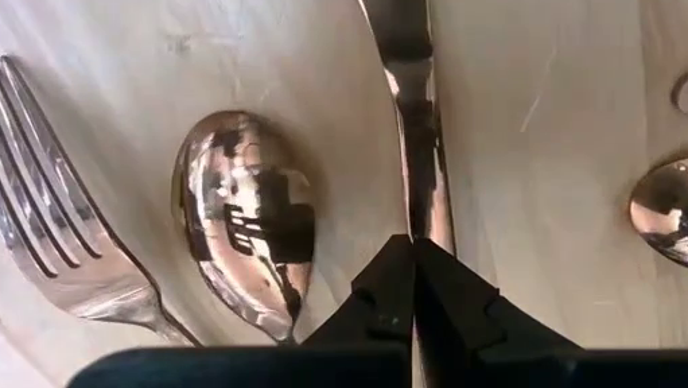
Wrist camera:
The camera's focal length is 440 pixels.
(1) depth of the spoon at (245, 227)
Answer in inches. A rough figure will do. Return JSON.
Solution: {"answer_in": 4}
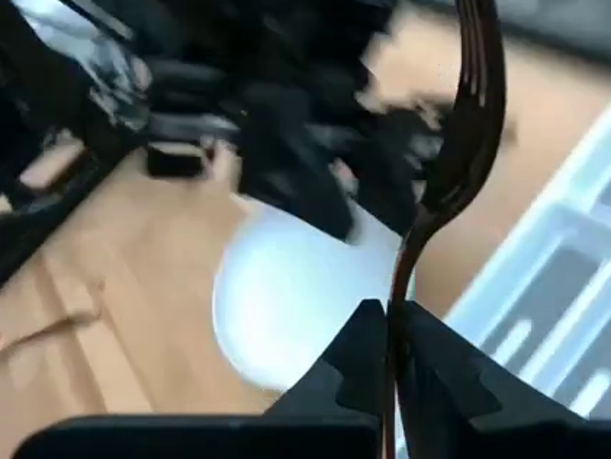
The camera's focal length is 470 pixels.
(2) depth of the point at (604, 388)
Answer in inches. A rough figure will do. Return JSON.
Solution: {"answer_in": 11}
